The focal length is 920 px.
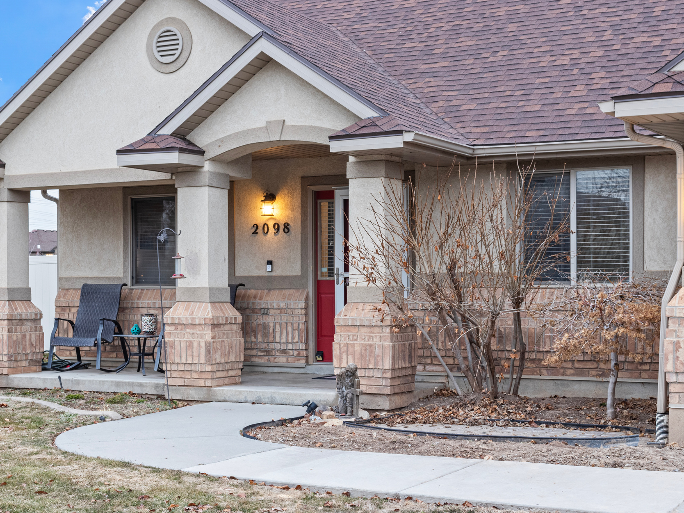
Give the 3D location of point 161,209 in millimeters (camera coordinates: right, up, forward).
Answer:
(-2717, 703, 13721)

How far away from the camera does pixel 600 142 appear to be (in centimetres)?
1020

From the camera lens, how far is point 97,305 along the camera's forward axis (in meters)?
13.6

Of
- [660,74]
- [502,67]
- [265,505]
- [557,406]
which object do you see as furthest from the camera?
[502,67]

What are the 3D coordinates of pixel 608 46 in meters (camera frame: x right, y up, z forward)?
(3.37, 2.65, 11.69)

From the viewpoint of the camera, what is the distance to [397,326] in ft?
32.9

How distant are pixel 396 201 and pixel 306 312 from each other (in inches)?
120

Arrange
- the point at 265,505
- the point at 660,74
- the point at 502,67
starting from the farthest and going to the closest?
1. the point at 502,67
2. the point at 660,74
3. the point at 265,505

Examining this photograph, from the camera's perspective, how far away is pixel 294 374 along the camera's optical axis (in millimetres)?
12489

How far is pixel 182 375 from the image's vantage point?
1121 centimetres

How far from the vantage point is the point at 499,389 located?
35.4 ft

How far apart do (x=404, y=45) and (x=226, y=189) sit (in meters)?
3.61

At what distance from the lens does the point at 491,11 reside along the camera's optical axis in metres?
13.2

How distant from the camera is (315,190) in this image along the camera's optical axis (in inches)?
499

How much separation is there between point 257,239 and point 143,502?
23.3 ft

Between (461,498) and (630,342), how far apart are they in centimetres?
486

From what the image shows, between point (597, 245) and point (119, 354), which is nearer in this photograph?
point (597, 245)

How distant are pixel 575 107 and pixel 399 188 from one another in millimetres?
2439

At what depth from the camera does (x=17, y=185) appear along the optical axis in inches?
498

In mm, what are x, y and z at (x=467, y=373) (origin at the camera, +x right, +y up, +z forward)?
(1398, -1305, 10290)

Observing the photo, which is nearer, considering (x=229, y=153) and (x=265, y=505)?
(x=265, y=505)

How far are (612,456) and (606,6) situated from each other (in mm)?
7127

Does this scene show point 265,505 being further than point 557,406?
No
